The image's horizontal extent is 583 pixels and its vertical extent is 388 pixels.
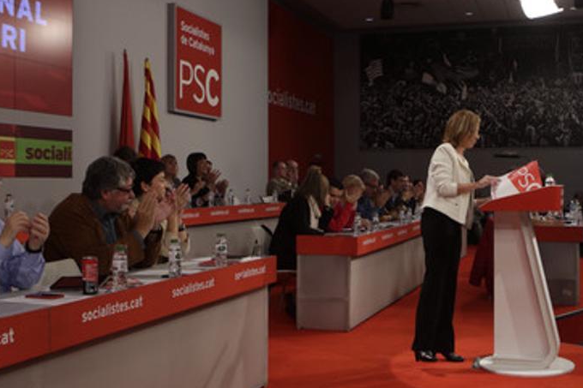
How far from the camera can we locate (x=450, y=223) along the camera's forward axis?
13.4 feet

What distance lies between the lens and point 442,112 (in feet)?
45.4

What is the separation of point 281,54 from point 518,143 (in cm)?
476

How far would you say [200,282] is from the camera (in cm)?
317

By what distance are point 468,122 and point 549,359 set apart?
1.34 metres

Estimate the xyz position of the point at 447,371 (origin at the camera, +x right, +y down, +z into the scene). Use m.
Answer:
(0.85, 0.96, 4.07)

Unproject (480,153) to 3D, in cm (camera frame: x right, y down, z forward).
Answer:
(356, -76, 1396)

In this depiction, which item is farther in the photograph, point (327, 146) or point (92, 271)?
point (327, 146)

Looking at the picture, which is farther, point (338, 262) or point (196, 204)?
point (196, 204)

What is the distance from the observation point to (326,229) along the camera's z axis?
20.7 ft

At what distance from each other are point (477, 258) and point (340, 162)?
25.4 ft

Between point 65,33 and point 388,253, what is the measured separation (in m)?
3.24

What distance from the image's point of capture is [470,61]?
540 inches

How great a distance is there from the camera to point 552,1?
8904 millimetres

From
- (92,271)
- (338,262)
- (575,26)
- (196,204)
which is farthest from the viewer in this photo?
(575,26)

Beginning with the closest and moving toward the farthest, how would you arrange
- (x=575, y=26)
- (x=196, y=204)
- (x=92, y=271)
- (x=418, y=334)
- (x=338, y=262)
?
(x=92, y=271), (x=418, y=334), (x=338, y=262), (x=196, y=204), (x=575, y=26)

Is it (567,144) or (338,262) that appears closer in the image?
(338,262)

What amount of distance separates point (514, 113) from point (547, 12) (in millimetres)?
4554

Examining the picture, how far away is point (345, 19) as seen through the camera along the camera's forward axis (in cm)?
1334

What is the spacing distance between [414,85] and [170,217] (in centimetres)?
1056

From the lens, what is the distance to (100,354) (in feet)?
8.52

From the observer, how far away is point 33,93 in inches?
238

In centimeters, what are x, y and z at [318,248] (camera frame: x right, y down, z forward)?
(19, 38, 528)
